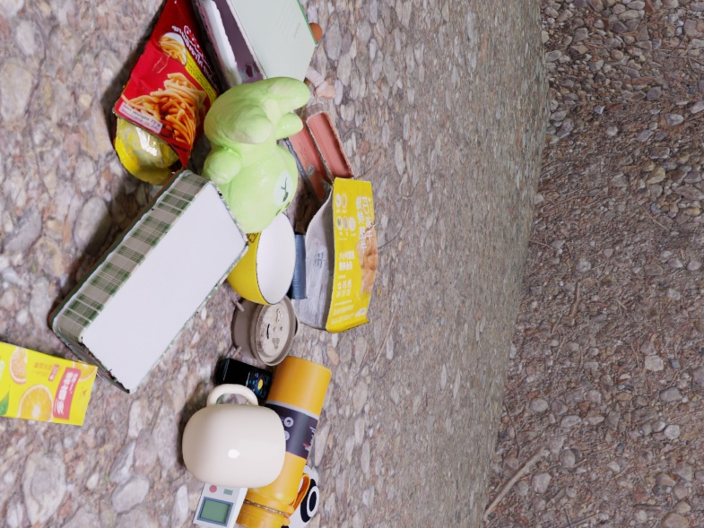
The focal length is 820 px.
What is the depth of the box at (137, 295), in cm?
79.9
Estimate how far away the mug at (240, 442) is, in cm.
96.3
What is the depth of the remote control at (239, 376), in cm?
108.3
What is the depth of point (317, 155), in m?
1.196
